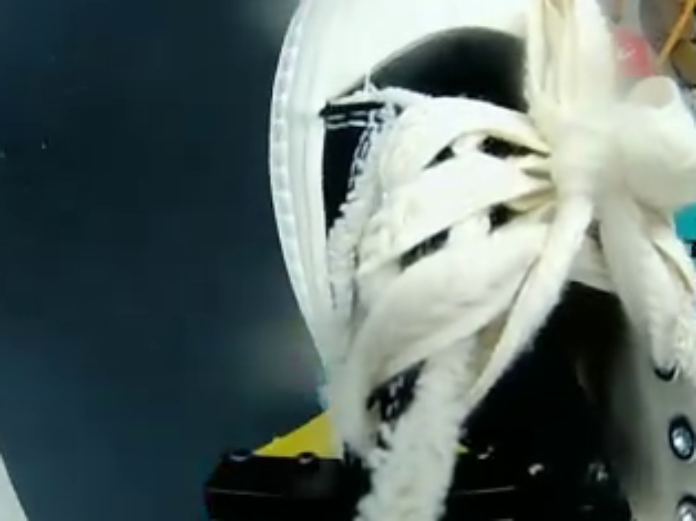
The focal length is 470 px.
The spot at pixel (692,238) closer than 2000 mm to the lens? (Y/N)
Y

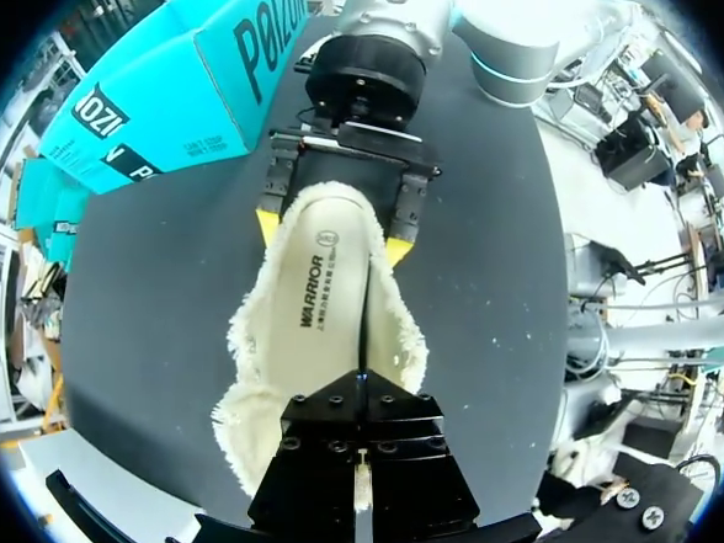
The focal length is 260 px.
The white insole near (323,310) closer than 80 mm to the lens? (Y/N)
N

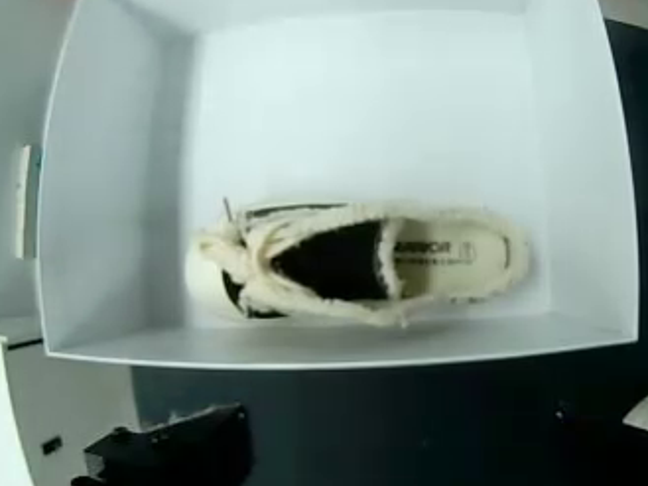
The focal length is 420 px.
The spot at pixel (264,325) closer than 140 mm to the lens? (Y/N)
N

